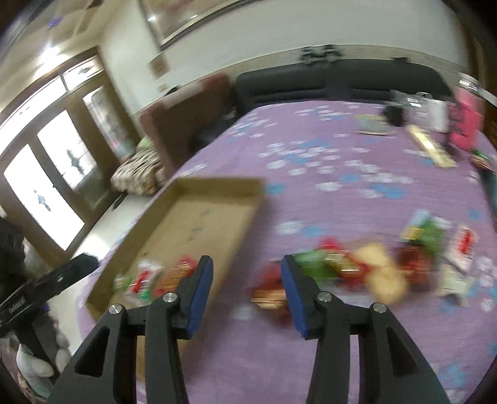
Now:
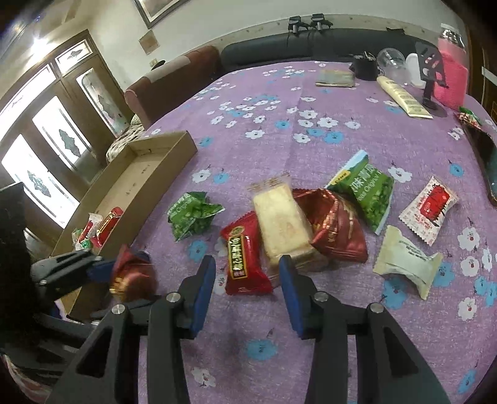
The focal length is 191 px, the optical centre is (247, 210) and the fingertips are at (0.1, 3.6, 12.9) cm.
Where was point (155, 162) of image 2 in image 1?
[221, 206]
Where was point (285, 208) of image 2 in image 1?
[383, 261]
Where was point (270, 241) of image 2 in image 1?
[381, 288]
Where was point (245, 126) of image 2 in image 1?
[314, 176]
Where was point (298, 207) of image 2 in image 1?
[391, 260]
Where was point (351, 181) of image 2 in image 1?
[422, 236]
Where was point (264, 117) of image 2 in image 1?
[330, 168]
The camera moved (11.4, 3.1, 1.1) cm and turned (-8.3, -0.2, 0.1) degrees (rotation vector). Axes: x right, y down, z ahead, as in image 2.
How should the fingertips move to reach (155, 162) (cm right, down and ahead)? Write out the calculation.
In image 1: (221, 206)
Lens distortion: too large to triangulate
Depth ~ 30.0 cm
Right of the camera ~ -16.2 cm
Down from the camera ~ -8.4 cm
From the fingertips = (right, down, depth) - fingertips = (-16.2, -8.4, 30.0) - (0.1, 3.6, 12.9) = (-16.3, -12.0, 17.1) cm
Is that point where the fingertips would close? no
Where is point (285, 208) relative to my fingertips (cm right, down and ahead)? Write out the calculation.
In image 1: (383, 261)
Lens distortion: too large to triangulate
Depth ~ 15.3 cm
Right of the camera = (x - centre x) * depth / focal length = (285 - 247) * 15.3 / 191 = 3.0 cm
Down from the camera = (y - centre y) * depth / focal length = (208 - 210) * 15.3 / 191 = -0.2 cm
From the fingertips = (right, down, depth) - fingertips = (3.0, -0.2, 15.3) - (0.1, 3.6, 12.9) = (2.9, -3.8, 2.4) cm
Is that point where the fingertips would close? no
